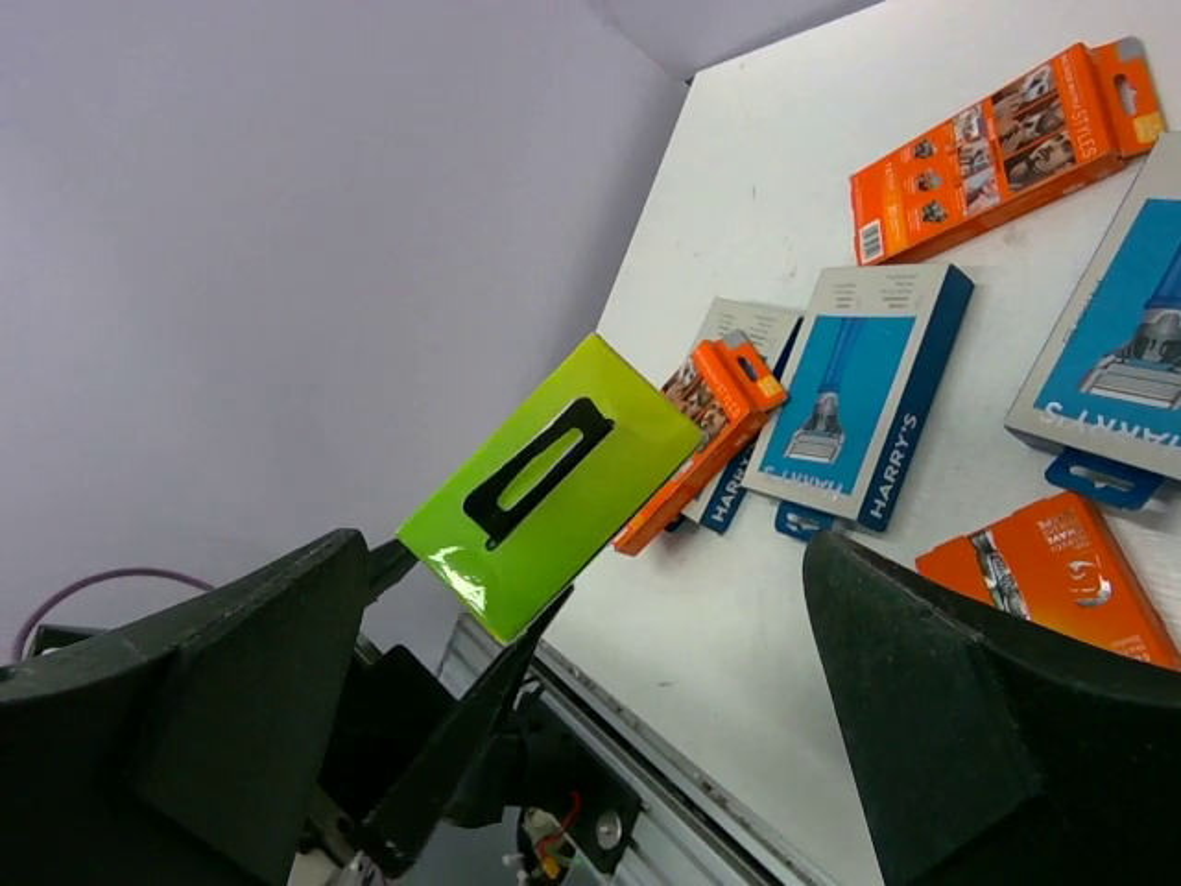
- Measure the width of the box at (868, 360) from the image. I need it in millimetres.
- Approx. 115 mm.
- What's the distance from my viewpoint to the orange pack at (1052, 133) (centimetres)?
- Approx. 47.0 cm.
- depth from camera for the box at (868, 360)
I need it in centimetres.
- Approx. 51.7 cm.
